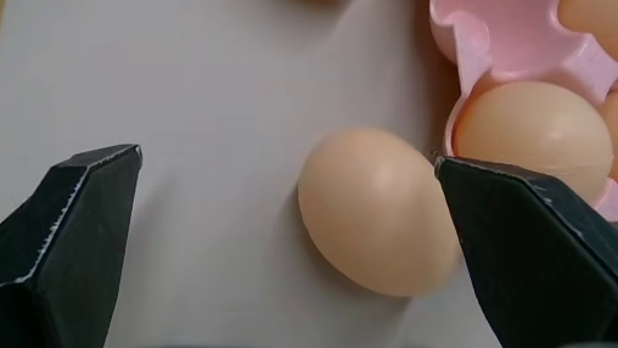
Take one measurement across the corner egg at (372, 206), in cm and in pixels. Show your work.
Physical span ≈ 4.6 cm
Edges: (347, 130), (402, 296)
Span in pixels = √((402 − 347)² + (296 − 130)²) = 175 px
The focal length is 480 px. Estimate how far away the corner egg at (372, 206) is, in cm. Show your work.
Distance = focal length × physical span ÷ span in pixels = 480 × 4.6 ÷ 175 = 12.6 cm
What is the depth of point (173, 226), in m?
0.133
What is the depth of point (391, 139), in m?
0.132
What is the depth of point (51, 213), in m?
0.065
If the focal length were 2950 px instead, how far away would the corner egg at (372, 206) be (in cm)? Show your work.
Distance = focal length × physical span ÷ span in pixels = 2950 × 4.6 ÷ 175 = 77.5 cm
